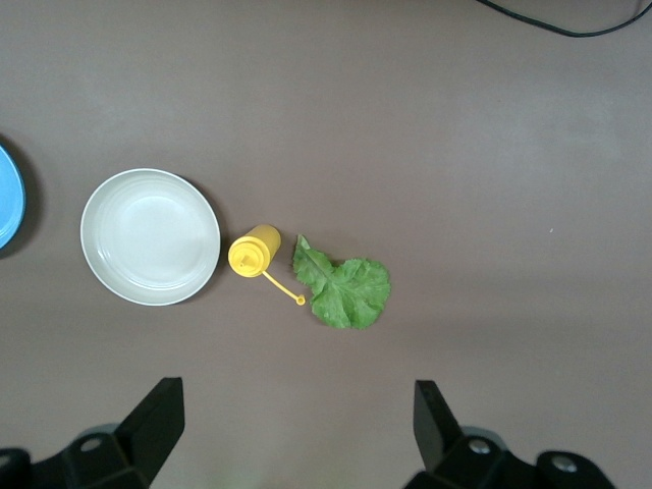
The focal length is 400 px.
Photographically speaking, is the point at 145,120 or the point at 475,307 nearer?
the point at 145,120

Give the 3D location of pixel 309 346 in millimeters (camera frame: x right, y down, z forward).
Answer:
(-30, 157, 615)

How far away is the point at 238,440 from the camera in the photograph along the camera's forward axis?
25.24 inches

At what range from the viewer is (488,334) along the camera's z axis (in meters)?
0.615

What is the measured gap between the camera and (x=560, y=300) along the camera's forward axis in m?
0.607

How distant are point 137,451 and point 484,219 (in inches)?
21.97

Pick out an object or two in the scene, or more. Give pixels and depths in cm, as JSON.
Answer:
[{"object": "lettuce leaf", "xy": [343, 290], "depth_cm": 58.1}]

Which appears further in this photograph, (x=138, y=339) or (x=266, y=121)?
(x=138, y=339)

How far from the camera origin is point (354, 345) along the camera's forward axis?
615 mm

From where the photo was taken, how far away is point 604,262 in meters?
0.597

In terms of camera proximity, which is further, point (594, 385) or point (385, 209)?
point (594, 385)

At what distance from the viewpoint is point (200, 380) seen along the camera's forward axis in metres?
0.621

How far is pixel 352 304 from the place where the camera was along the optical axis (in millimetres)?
586

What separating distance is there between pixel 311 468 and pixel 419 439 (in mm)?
598

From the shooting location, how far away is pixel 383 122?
0.555 meters

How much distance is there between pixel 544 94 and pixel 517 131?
63mm

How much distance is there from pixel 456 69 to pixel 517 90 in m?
0.091

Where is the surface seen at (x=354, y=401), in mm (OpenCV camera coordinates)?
(41, 250, 632)
